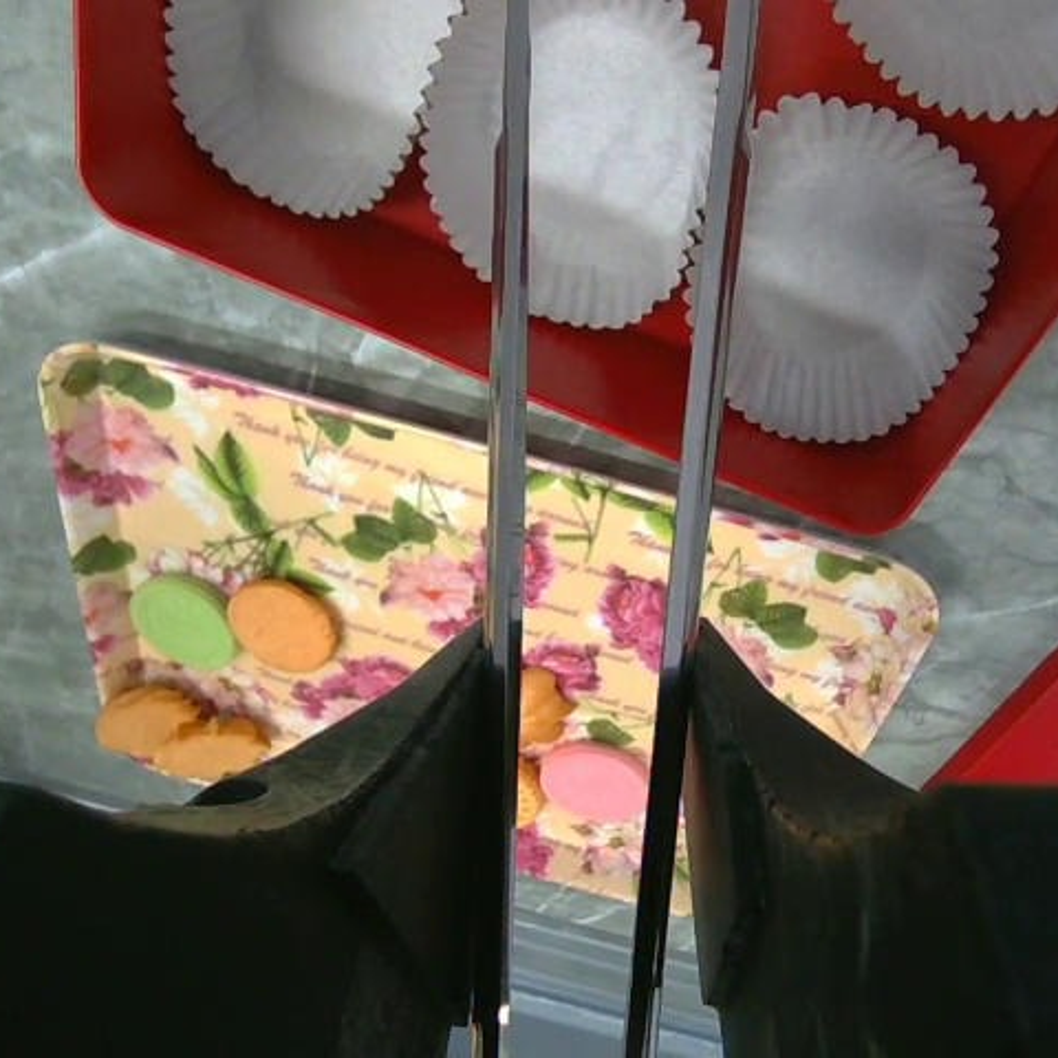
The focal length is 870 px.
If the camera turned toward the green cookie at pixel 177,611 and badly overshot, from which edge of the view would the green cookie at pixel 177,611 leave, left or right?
right
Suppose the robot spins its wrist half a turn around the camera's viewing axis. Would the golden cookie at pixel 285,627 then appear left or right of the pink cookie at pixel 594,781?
right
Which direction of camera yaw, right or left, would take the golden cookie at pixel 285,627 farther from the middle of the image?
right
